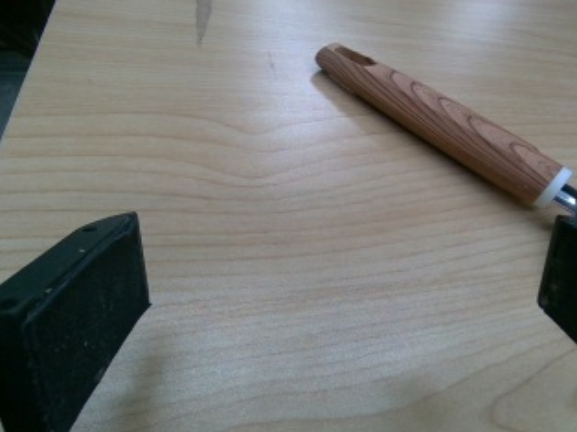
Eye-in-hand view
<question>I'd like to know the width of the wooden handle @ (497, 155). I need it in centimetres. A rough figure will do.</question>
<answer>Around 2 centimetres across.</answer>
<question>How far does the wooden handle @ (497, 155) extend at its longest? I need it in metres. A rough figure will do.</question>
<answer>Probably 0.12 metres.</answer>
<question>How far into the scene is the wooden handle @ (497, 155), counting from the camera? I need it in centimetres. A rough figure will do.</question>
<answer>Maybe 16 centimetres.</answer>
